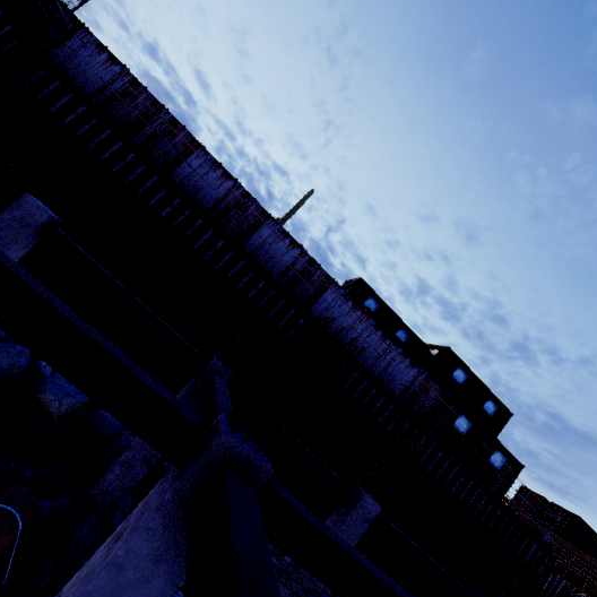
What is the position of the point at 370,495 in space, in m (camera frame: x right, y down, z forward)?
(1.90, 5.19, 9.37)

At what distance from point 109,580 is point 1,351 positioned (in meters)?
6.82

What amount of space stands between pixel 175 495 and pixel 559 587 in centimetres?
2845

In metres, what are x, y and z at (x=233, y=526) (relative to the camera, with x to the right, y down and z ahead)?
(-0.38, 1.34, 2.10)

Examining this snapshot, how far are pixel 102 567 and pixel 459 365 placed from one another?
20873mm

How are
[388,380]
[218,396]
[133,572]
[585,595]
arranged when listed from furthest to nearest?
[585,595] > [388,380] > [218,396] > [133,572]

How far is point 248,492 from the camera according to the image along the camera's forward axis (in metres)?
2.80

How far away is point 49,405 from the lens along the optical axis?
25.8 ft

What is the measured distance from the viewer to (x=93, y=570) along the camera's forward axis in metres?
3.07

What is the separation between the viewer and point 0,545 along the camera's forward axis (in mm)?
5093

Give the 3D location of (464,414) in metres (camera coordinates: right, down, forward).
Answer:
(8.27, 5.77, 17.74)

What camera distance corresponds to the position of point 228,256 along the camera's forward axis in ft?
42.0

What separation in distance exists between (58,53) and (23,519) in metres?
15.9

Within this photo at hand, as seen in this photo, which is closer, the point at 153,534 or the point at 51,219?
the point at 153,534

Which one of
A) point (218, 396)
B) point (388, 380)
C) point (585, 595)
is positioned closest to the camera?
point (218, 396)

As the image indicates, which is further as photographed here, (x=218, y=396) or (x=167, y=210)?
(x=167, y=210)

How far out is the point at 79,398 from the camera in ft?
27.2

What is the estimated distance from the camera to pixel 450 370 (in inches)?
809

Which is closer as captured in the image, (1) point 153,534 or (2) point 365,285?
(1) point 153,534

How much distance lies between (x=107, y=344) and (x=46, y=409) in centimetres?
628

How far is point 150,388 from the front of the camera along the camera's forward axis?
3.19 meters

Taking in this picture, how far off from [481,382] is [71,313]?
22.4m

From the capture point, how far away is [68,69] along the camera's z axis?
46.2ft
